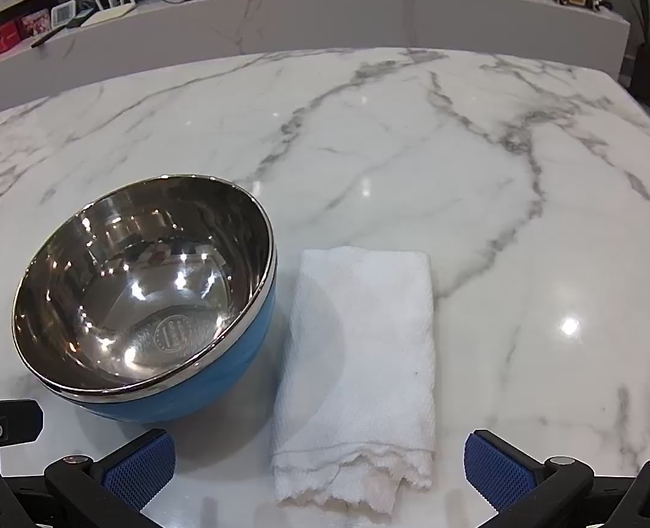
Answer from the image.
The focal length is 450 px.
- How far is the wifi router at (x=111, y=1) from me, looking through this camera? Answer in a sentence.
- It's roughly 143 centimetres from the lens.
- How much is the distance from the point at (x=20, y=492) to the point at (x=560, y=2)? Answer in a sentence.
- They're about 174 centimetres apart.
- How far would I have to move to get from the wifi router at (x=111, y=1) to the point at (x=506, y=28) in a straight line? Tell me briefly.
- Approximately 144 centimetres.
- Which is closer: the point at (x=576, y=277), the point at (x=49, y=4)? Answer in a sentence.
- Pretty sure it's the point at (x=576, y=277).
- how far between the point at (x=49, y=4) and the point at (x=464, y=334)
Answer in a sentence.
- It's about 214 centimetres.
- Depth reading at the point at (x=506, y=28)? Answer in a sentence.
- The point at (x=506, y=28) sits about 128 centimetres away.
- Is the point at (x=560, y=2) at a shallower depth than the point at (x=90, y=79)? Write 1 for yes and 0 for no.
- 1
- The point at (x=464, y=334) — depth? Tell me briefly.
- 24 centimetres from the camera.
